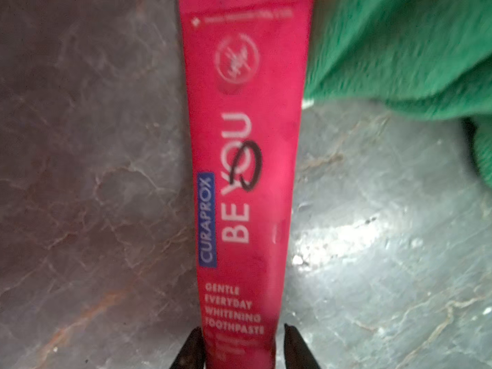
<question>If you cropped rows off the top of the photo one at a time, which of the red Curaprox toothpaste tube at (238, 224) or the black pen scribble at (247, 166) would disappear first?</question>
<answer>the black pen scribble</answer>
<question>If the image is covered over from the bottom upward, is the red Curaprox toothpaste tube at (238, 224) hidden before the black pen scribble at (247, 166)?</question>
<answer>yes</answer>
